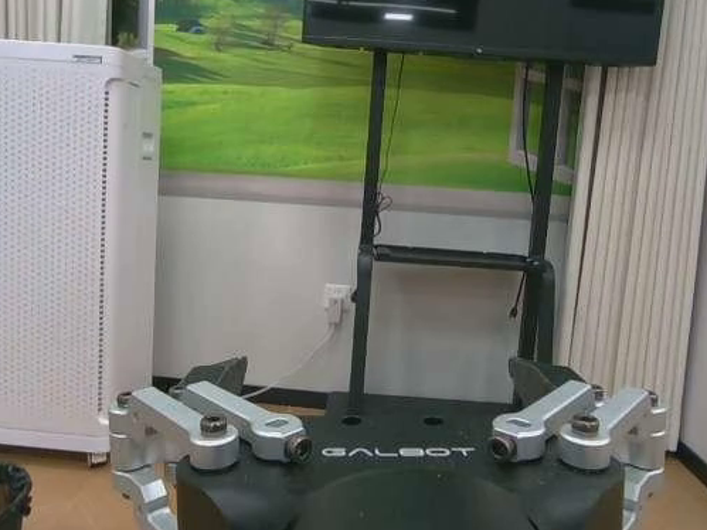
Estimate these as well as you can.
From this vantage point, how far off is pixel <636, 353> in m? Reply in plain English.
Depth: 1.69 m.
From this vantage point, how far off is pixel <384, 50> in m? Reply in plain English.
Depth: 1.52 m.
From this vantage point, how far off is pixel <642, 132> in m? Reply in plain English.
Depth: 1.60 m.
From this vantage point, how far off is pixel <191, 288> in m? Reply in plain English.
Depth: 1.90 m.
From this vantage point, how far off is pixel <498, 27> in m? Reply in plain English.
Depth: 1.47 m.
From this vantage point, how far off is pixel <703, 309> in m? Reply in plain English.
Depth: 1.65 m.
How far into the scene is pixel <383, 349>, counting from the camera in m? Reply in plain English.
The camera is 1.90 m from pixel <383, 349>.
